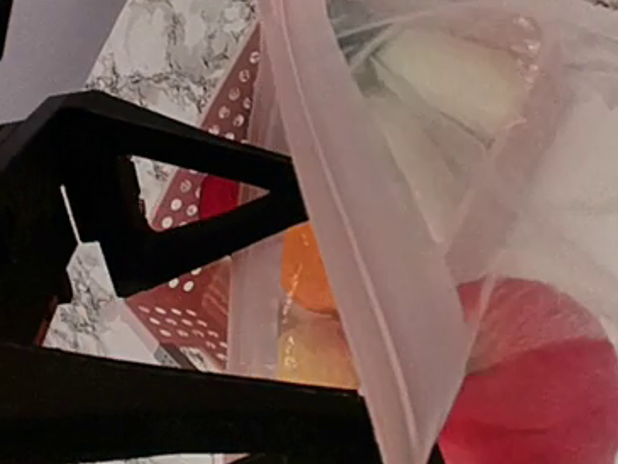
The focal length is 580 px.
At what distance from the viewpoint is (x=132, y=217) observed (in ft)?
0.60

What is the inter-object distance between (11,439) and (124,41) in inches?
25.40

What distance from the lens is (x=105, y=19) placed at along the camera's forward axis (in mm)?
724

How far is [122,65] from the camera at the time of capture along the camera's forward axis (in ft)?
2.06

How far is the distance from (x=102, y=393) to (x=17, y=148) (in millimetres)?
88

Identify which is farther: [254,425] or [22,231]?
[22,231]

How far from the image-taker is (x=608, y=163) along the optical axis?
12.45 inches

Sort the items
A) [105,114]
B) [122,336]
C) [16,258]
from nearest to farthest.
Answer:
[16,258]
[105,114]
[122,336]

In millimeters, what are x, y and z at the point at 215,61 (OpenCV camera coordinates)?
(-91, -159, 535)

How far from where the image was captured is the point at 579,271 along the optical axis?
31.5cm

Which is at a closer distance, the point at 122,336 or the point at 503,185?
the point at 503,185

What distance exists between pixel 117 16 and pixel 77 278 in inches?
14.41

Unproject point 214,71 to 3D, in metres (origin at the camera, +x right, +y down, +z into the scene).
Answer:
(-0.091, -0.148, 0.532)

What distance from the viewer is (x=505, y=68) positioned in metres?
0.35

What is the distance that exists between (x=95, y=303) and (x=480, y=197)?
0.40 meters

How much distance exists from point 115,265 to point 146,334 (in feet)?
0.69

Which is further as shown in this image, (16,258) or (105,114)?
(105,114)

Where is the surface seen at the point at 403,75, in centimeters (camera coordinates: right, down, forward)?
(5.7, -9.5, 34.3)

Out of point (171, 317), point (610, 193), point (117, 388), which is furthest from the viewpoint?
point (171, 317)

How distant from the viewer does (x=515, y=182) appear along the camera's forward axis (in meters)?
0.34

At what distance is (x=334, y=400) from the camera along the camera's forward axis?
9.3 cm

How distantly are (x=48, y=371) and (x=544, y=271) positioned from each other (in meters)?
0.30

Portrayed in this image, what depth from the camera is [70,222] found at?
18.7 cm
